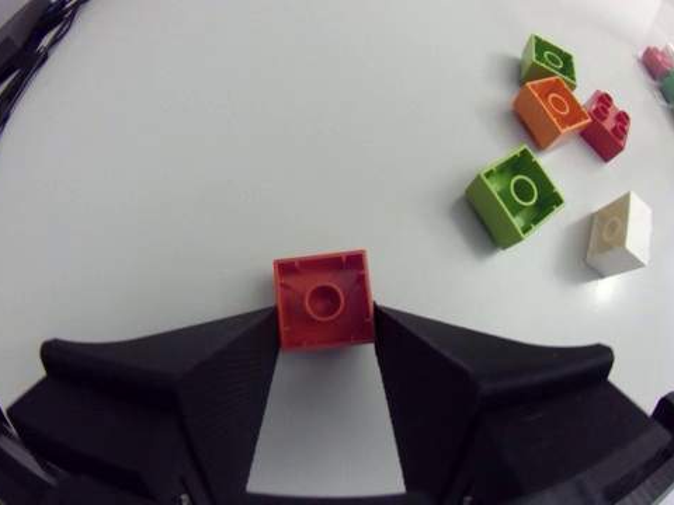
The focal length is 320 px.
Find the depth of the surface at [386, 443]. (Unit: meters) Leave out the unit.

0.113

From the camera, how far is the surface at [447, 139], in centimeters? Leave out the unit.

14.1

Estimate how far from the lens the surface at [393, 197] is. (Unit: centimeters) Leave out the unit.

13.5

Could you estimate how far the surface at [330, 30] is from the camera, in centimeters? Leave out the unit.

16.1

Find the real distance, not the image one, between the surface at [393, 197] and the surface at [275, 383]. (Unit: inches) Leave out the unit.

3.7

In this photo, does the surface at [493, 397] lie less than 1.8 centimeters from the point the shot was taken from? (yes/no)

no

